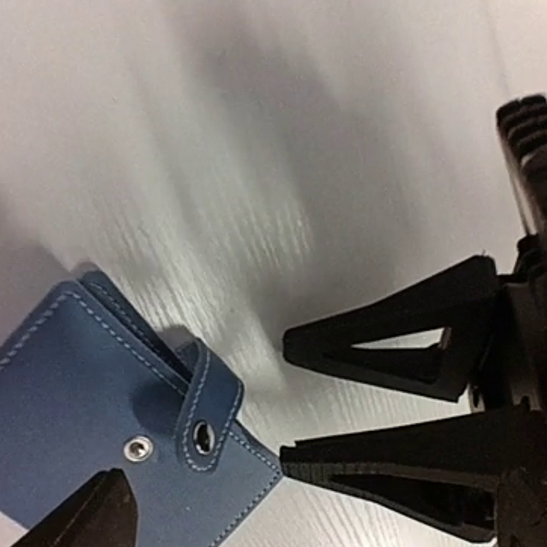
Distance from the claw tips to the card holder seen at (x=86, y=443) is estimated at 3.0 inches.
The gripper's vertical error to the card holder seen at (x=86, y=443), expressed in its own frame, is 0.9 inches down.
